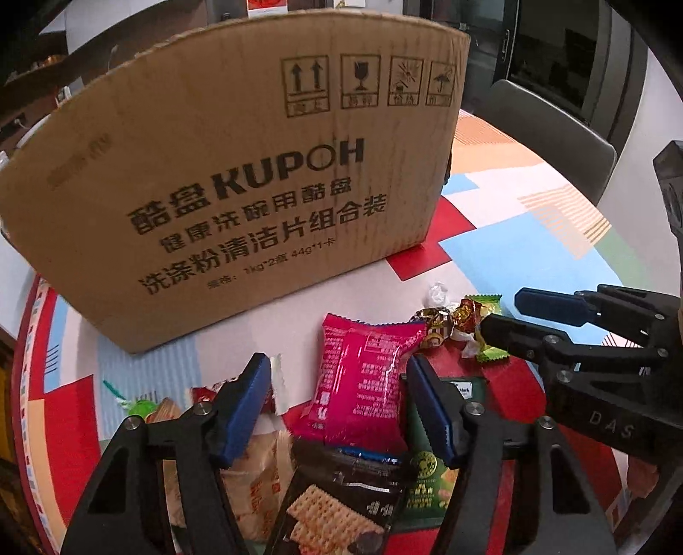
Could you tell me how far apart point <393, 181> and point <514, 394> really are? roughly 14.4 centimeters
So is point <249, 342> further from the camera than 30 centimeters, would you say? nope
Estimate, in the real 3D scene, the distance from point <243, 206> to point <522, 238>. roughly 23.7 centimeters
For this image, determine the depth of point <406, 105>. roughly 9.0 centimeters
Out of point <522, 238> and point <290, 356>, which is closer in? point <290, 356>
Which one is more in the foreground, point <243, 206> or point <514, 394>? point <243, 206>
